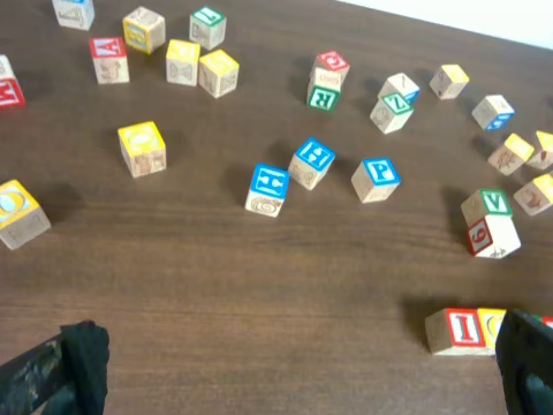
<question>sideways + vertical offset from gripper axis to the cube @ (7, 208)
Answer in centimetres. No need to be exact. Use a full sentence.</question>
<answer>To line the gripper up with the cube @ (7, 208) in its own frame, it should move 19 centimetres left and 4 centimetres down.</answer>
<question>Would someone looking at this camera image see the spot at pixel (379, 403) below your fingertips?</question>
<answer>Yes.</answer>
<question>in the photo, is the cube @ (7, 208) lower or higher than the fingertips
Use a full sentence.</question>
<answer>In the photo, the cube @ (7, 208) appears higher than the fingertips.</answer>
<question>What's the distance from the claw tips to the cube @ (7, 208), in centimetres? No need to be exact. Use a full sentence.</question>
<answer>The gap between the jaw tips and the cube @ (7, 208) is about 25 centimetres.</answer>
